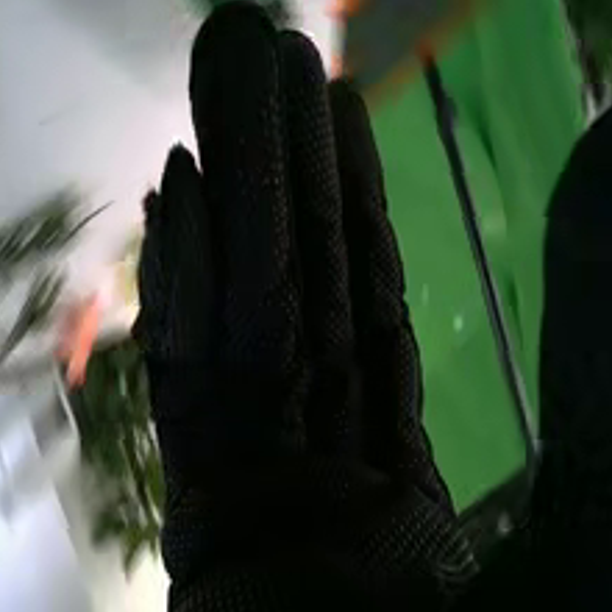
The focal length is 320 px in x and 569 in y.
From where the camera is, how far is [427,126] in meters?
1.334

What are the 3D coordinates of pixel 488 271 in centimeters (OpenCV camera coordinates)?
(30.9, -3.3, 53.0)

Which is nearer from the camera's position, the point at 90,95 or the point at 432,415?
the point at 90,95

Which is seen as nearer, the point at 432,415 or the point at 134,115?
the point at 134,115

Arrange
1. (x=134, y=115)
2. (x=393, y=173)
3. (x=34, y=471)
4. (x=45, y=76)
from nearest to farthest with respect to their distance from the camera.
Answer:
1. (x=45, y=76)
2. (x=134, y=115)
3. (x=393, y=173)
4. (x=34, y=471)

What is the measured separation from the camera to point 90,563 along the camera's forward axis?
239.4 cm

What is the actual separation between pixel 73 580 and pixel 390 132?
2820 mm

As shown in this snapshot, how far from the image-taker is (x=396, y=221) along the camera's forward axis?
135.8cm

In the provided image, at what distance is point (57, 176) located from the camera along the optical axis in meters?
0.141

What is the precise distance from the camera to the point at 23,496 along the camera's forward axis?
2295mm

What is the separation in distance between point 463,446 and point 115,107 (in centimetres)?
155.6

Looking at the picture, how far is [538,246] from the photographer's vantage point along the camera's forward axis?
1251 mm

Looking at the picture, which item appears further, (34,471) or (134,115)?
(34,471)

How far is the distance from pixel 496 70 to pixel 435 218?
0.406m

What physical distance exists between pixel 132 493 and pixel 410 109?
267.7 cm

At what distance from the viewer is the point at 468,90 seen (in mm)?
1308

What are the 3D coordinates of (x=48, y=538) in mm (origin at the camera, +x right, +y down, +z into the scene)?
(-1916, 973, 2324)

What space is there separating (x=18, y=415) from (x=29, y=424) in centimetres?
7.7

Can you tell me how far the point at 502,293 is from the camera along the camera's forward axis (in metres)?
1.357

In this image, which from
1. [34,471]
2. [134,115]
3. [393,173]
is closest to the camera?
[134,115]

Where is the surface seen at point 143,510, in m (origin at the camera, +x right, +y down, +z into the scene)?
(-1.404, 0.992, 2.696)

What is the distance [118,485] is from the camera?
2613mm

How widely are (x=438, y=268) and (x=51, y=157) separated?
1.416 meters
